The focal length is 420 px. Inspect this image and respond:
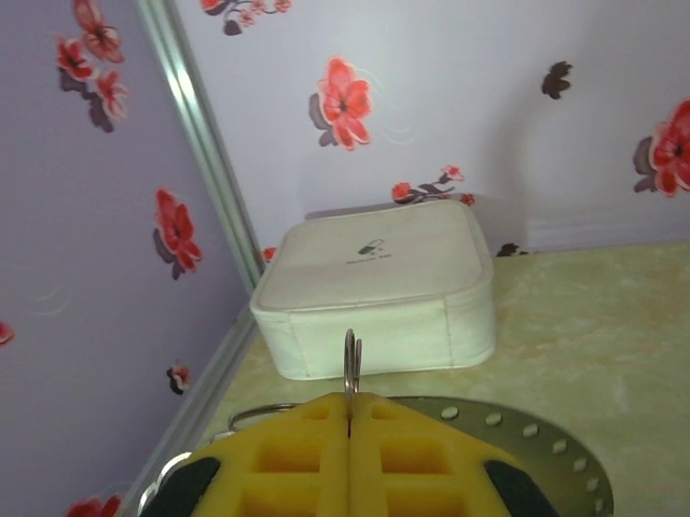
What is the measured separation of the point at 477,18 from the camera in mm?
487

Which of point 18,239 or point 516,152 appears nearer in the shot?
point 18,239

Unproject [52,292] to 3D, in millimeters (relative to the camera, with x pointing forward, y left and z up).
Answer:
(383, 267, -31)

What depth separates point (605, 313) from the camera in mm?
454

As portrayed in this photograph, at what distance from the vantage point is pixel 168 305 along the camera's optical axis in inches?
20.94

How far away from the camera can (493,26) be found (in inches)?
19.21

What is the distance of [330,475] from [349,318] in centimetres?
35.5

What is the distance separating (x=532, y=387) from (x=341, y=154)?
38.5 centimetres

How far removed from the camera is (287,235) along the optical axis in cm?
58.6

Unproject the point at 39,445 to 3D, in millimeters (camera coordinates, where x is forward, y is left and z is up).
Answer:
(359, 261, -160)

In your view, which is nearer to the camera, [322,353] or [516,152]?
[322,353]

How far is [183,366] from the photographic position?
549mm

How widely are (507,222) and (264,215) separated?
0.369 metres

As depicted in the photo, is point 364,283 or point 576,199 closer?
point 364,283

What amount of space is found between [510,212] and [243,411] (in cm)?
43.6

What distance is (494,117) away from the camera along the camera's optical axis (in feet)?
1.767

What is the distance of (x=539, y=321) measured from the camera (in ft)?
1.530

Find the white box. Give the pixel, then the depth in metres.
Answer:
(377,285), 0.432 metres

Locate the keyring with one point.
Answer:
(353,372)
